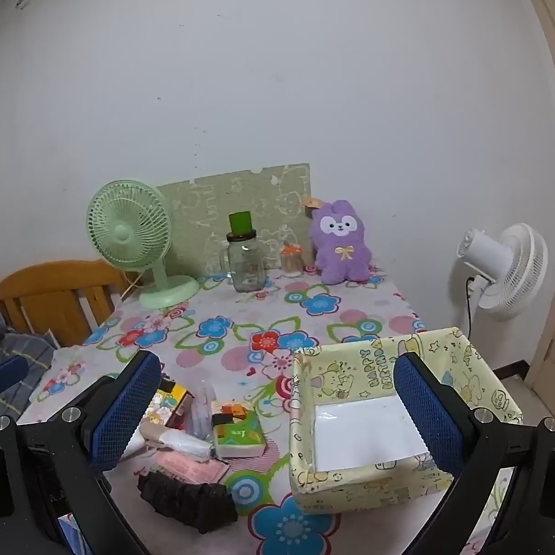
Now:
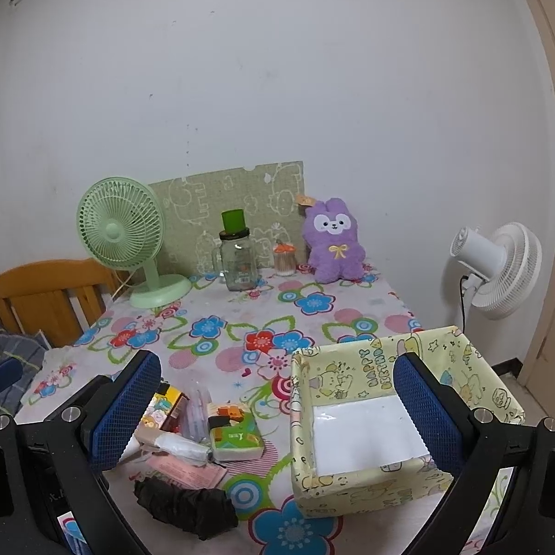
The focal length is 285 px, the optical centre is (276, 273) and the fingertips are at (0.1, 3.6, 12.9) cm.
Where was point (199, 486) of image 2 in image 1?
[201, 481]
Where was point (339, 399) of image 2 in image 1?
[340, 399]
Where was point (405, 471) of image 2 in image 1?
[400, 469]
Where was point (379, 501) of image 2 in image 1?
[375, 499]
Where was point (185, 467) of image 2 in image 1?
[188, 462]
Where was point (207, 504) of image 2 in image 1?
[208, 498]
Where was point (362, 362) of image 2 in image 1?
[363, 362]
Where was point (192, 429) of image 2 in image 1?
[196, 426]
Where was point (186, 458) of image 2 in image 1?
[190, 454]
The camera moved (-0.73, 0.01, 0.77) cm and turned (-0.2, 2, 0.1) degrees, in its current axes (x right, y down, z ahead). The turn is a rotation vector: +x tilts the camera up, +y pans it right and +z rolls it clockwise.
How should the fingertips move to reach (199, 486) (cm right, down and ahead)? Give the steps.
Same point in image 1: (201, 481)
Lens distortion: too large to triangulate
Depth by eye ≈ 22.5 cm
Right of the camera ≈ -7.9 cm
Down from the camera ≈ 22.0 cm
From the fingertips = (right, down, depth) - fingertips = (-7.9, 22.0, 22.5) - (0.1, 3.6, 12.9) = (-8.0, 18.4, 9.6) cm
Would closing now pinch that exact spot? no
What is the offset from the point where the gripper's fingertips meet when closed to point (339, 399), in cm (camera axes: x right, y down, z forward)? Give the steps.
Same point in image 1: (340, 399)
Lens distortion: too large to triangulate
Depth by eye ≈ 30.6 cm
Right of the camera ≈ 7.4 cm
Down from the camera ≈ 14.9 cm
From the fingertips = (right, down, depth) - fingertips = (7.4, 14.9, 30.6) - (0.1, 3.6, 12.9) = (7.3, 11.3, 17.7) cm
Would closing now pinch that exact spot? no
